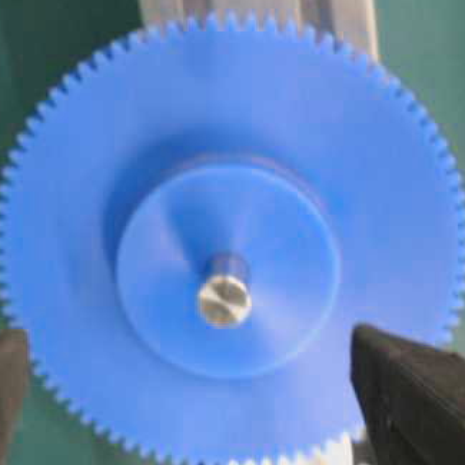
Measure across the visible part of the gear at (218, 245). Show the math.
Real span ≈ 12.5 cm
Endpoints: (62, 402), (390, 74)
Apparent span = sqrt((390 - 62)^2 + (402 - 74)^2) = 464 px
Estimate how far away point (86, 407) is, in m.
0.258
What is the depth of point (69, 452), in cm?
32.4
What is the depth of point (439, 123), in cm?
27.6
